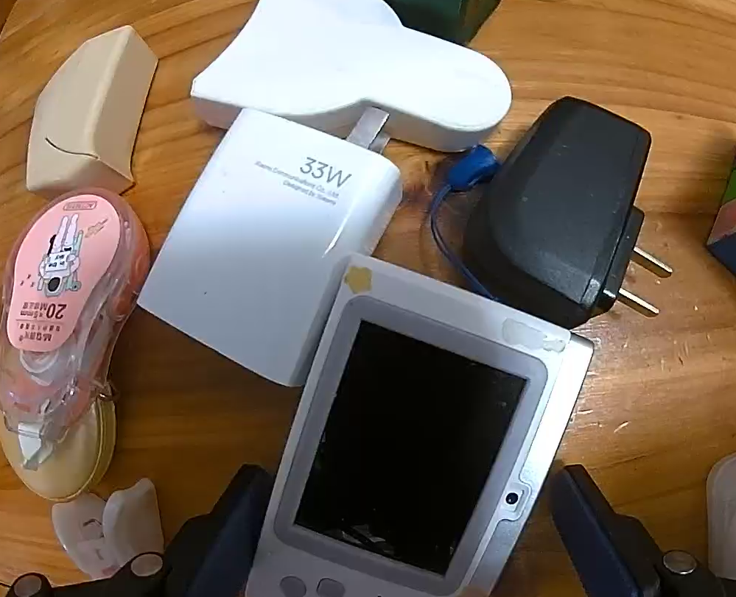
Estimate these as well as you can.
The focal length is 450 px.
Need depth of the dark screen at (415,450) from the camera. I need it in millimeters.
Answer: 89 mm
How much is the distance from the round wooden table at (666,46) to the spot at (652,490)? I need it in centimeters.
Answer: 15.9 cm
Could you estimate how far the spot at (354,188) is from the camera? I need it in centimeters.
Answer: 9.7 cm
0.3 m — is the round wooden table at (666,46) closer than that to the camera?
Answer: Yep
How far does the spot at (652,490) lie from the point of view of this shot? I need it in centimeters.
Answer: 10.4 cm
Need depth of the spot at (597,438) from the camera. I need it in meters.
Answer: 0.108 m
